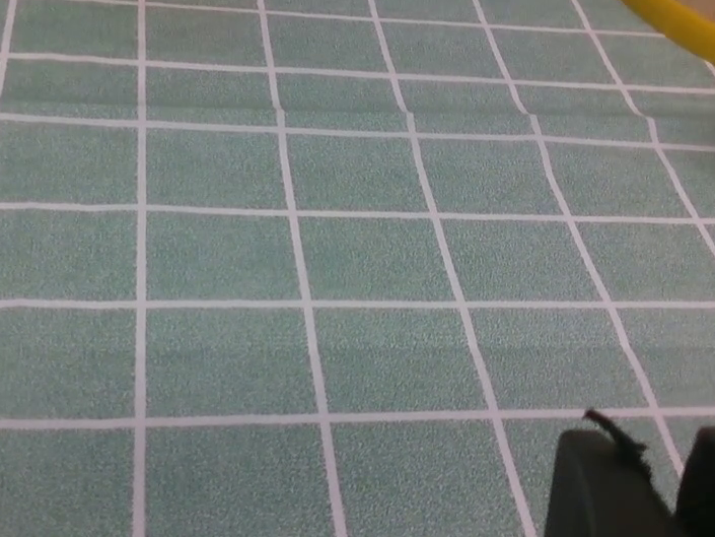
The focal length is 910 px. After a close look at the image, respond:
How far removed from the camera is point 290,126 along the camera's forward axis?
1.040ft

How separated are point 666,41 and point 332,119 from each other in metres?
0.168

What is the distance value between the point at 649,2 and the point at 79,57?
0.797ft

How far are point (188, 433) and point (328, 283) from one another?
0.066 m

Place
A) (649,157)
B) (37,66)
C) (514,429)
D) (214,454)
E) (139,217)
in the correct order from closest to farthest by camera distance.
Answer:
(214,454)
(514,429)
(139,217)
(37,66)
(649,157)

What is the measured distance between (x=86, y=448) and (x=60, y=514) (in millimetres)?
18

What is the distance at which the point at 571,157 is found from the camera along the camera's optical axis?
0.334 metres

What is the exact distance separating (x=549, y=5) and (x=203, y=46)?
15.8 centimetres

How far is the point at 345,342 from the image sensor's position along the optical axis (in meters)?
0.257

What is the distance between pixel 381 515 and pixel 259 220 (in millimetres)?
102

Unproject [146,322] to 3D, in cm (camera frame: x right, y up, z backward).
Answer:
(-5.8, -1.5, -24.8)

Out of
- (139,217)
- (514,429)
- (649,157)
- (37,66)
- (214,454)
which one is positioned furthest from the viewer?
(649,157)

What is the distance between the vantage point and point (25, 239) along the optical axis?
260 mm

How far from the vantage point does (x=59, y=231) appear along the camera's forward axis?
10.38 inches

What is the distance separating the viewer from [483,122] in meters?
0.338

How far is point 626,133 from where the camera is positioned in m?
0.349

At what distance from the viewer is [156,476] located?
219mm

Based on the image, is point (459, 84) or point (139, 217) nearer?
point (139, 217)

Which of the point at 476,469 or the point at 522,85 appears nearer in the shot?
the point at 476,469

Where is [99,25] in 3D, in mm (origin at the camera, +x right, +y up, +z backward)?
(-96, 90, -336)

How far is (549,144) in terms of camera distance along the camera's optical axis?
1.107 ft

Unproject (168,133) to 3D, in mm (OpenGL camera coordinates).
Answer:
(-63, 45, -302)

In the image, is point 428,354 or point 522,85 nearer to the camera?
point 428,354
